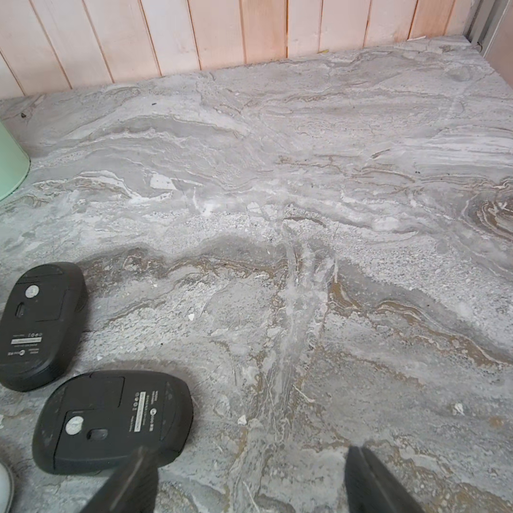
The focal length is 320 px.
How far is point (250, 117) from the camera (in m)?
0.405
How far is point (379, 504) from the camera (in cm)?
7.6
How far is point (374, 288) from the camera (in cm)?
26.4
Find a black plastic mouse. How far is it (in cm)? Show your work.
Position in the image: (45, 312)
Edges: (2, 314), (80, 337)
Size in pixels = √((80 - 2)² + (337 - 314)²) = 81 px
Real size ≈ 6.3 cm
Depth = focal length × real size / size in pixels = 320 × 6.3 / 81 = 24.9 cm
